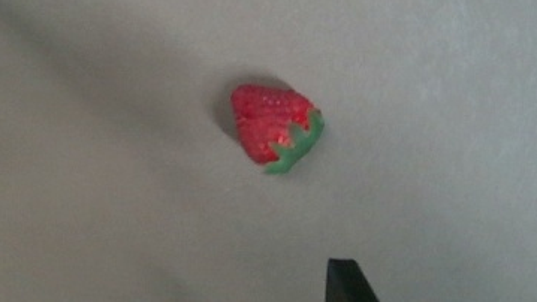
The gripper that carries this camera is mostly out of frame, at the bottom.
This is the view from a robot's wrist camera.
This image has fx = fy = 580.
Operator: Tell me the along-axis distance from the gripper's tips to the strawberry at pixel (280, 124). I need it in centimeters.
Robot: The strawberry at pixel (280, 124): 4.7 cm.
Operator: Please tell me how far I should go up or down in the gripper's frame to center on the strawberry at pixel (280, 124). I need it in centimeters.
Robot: The gripper should go 3.9 cm up.
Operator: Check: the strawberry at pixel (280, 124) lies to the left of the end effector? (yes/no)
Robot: No.
